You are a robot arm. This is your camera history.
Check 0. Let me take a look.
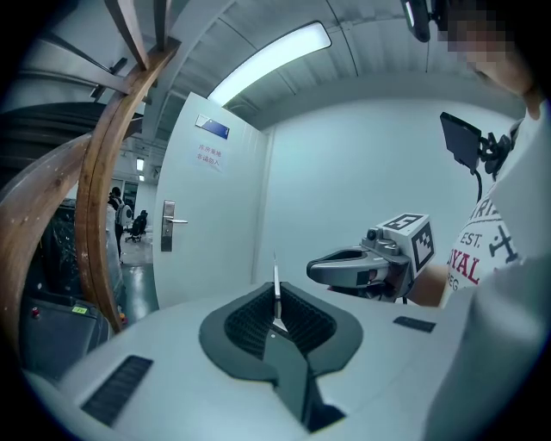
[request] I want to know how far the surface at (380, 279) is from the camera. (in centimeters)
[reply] 13.9
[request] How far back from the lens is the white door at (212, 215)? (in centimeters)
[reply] 95.8
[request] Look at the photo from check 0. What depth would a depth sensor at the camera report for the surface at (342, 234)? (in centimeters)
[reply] 85.0
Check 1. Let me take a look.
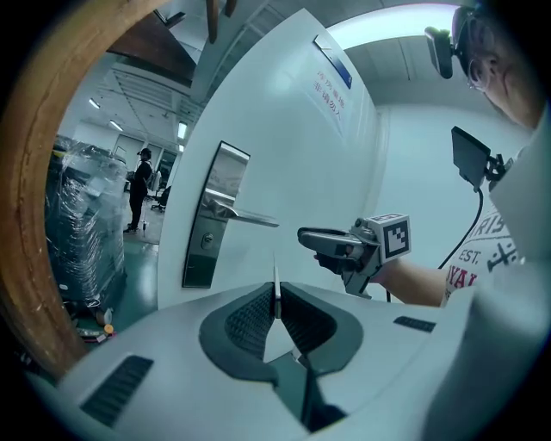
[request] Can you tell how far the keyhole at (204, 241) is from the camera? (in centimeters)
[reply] 25.5
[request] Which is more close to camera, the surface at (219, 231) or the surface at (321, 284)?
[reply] surface at (219, 231)
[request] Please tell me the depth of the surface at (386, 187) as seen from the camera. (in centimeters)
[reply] 63.5
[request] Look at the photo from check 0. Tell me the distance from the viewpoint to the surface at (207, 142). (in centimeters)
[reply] 84.7
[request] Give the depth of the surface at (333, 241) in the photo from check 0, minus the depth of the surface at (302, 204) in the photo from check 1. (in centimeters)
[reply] 48.3
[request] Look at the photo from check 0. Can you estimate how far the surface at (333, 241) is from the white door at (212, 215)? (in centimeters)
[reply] 93.6
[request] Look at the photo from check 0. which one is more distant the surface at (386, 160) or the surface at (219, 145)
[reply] surface at (219, 145)
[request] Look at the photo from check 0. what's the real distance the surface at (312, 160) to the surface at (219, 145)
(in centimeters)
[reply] 76.9
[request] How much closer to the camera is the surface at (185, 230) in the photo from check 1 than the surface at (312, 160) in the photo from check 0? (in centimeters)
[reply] 76.1
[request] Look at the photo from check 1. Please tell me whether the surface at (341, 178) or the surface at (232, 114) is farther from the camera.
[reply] surface at (341, 178)
